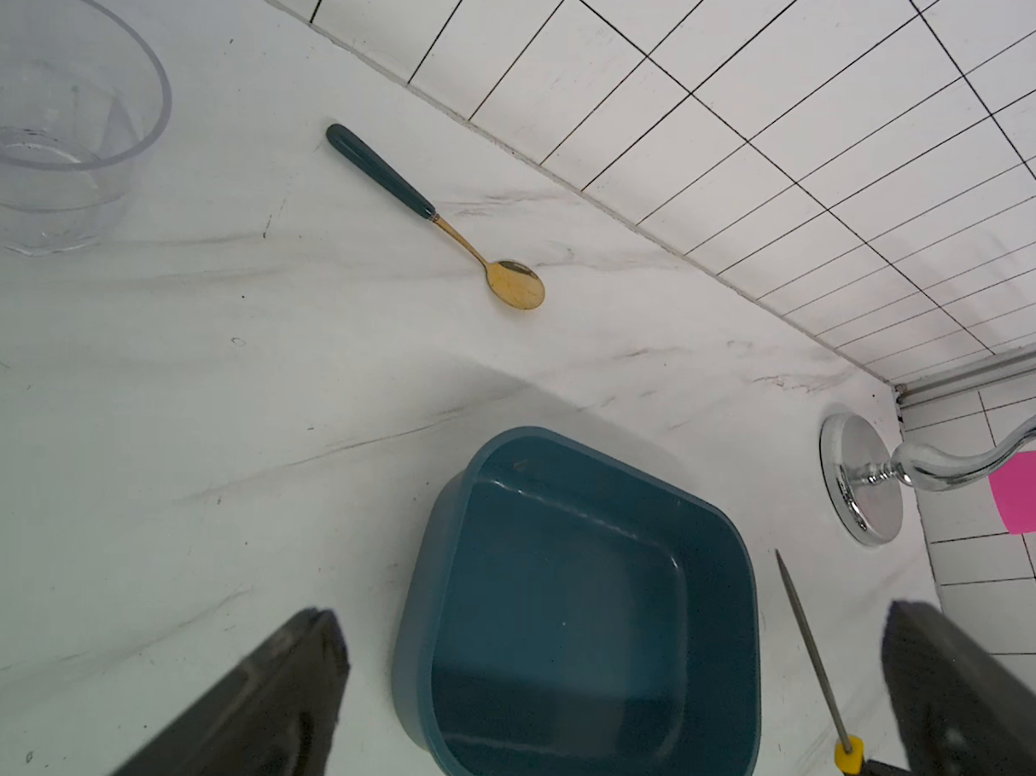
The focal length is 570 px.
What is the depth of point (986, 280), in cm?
69.3
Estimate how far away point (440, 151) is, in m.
0.466
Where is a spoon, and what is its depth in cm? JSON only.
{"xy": [514, 281], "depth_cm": 45.8}
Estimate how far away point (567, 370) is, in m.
0.471
